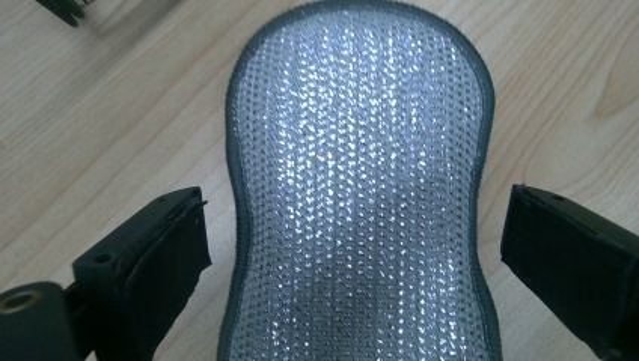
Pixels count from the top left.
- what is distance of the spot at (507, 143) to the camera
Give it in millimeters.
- 130 millimeters
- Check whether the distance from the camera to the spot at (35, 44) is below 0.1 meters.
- No
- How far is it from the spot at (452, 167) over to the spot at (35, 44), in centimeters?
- 17.9 centimeters
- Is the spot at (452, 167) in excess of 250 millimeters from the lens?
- No
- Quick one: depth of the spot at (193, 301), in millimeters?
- 129 millimeters
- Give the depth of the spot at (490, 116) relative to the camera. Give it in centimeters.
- 12.2 centimeters
